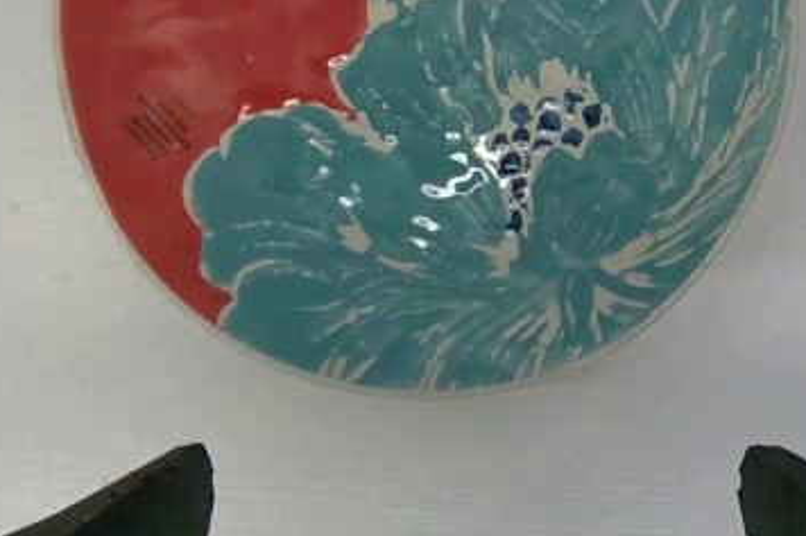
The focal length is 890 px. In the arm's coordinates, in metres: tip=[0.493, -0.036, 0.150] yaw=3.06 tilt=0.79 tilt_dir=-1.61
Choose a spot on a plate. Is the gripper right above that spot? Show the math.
Plate: at (424, 53)
Going straight down, the gripper lands at: (491, 386)
Gap right in the image: about -0.020 m
Gap up in the image: about 0.100 m
Image right, in the arm's axes = (cos(yaw), sin(yaw)) = (cos(3.06), sin(3.06)) = (-0.997, 0.082)
Image up, in the arm's axes = (-sin(yaw), cos(yaw)) = (-0.082, -0.997)
Move = gap right * image right + gap up * image up = -0.020 * (-0.997, 0.082) + 0.100 * (-0.082, -0.997) = (0.012, -0.101) m
Target = tip + move = (0.493, -0.036) + (0.012, -0.101) = (0.505, -0.137) m
Length of the move = sqrt(0.012^2 + (-0.101)^2) = 0.102 m
Lined up (within 0.02 m)? 0.102 >= 0.02, so no
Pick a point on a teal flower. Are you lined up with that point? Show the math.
Teal flower: at (567, 96)
Going straight down, the gripper lands at: (491, 386)
Gap right in the image: about 0.023 m
Gap up in the image: about 0.086 m
Image right, in the arm's axes = (cos(yaw), sin(yaw)) = (cos(3.06), sin(3.06)) = (-0.997, 0.082)
Image up, in the arm's axes = (-sin(yaw), cos(yaw)) = (-0.082, -0.997)
Move = gap right * image right + gap up * image up = 0.023 * (-0.997, 0.082) + 0.086 * (-0.082, -0.997) = (-0.030, -0.084) m
Target = tip + move = (0.493, -0.036) + (-0.030, -0.084) = (0.463, -0.120) m
Length of the move = sqrt((-0.030)^2 + (-0.084)^2) = 0.089 m
Lined up (within 0.02 m)? 0.089 >= 0.02, so no
